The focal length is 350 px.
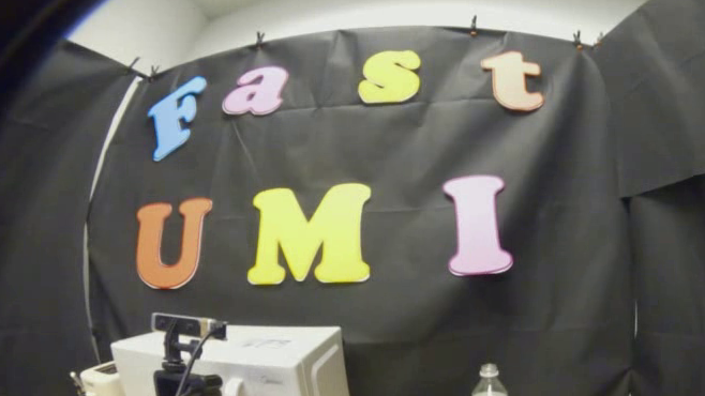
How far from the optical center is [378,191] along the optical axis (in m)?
0.90

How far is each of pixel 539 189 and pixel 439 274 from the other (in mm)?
361

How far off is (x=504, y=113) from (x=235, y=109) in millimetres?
846

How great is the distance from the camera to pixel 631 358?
57.2 centimetres

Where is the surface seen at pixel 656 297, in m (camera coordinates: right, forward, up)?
(0.678, 0.524, -0.225)

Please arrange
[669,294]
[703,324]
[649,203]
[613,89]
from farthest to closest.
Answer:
1. [613,89]
2. [649,203]
3. [669,294]
4. [703,324]

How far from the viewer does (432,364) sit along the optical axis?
711 mm

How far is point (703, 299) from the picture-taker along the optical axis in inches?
14.95

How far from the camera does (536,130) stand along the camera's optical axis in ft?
2.77

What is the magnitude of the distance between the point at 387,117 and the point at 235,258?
60.7cm

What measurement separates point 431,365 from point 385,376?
119 mm

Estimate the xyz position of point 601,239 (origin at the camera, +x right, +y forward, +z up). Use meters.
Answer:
(0.622, 0.701, -0.093)

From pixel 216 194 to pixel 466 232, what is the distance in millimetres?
734

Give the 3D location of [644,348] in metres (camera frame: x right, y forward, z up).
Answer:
(0.679, 0.521, -0.385)

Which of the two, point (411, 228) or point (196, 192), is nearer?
point (411, 228)

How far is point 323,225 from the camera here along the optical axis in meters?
0.90

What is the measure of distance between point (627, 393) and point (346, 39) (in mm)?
1537

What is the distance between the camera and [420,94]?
0.98 meters

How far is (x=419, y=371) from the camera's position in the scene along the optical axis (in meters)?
0.71

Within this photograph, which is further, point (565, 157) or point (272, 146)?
point (272, 146)

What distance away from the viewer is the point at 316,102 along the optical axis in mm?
1038

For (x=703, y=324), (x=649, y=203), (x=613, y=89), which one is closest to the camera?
(x=703, y=324)

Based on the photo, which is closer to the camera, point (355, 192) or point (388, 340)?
point (388, 340)
